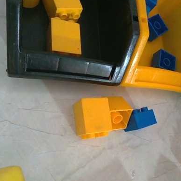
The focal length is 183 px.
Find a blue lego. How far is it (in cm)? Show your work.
Location: (141, 119)
Endpoints: (128, 122), (154, 114)
Span in the image = √((154 - 128)² + (122 - 114)²) = 27 px
Real span ≈ 3.5 cm
Distance from the camera = focal length · real span / span in the image = 183 · 3.5 / 27 = 23.7 cm
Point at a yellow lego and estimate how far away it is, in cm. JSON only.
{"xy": [99, 116], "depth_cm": 19.8}
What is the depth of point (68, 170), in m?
0.201
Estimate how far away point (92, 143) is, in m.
0.220
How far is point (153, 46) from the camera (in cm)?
30.2
